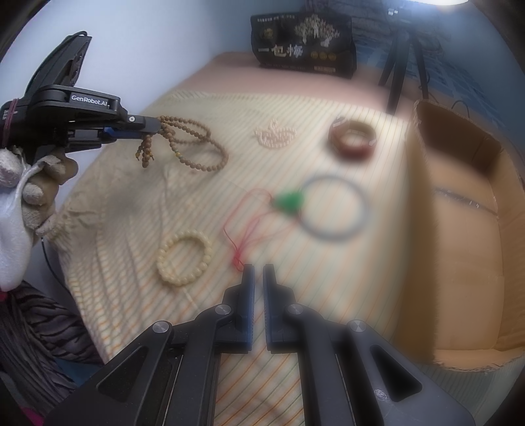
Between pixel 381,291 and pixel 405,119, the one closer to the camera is pixel 381,291.
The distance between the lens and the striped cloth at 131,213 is 0.230 m.
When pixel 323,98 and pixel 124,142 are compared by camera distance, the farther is pixel 124,142.
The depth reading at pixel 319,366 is 0.047 m.
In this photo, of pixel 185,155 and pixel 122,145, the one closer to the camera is pixel 185,155.
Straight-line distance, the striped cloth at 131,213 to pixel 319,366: 0.266 m.
